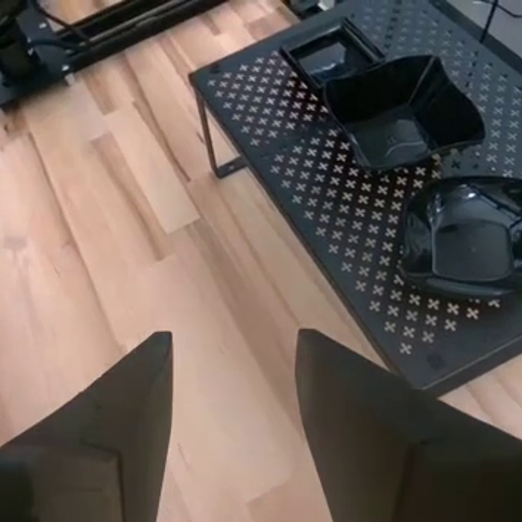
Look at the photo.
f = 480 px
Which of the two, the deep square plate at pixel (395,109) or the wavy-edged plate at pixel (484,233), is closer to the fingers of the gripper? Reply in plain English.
My pick is the wavy-edged plate.
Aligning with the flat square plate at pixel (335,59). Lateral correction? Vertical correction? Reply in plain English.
Go 4.3 inches right and 3.1 inches up.
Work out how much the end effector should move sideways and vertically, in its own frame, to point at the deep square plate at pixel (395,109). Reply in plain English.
It's 5.8 inches right and 1.6 inches up.
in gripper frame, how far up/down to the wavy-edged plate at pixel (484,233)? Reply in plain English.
It's 1.1 inches down in the gripper's frame.
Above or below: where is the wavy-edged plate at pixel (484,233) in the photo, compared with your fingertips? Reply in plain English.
The wavy-edged plate at pixel (484,233) appears above the fingertips in the photo.
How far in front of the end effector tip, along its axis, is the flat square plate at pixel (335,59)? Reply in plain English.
Close to 13.4 inches.
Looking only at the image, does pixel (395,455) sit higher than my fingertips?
No.
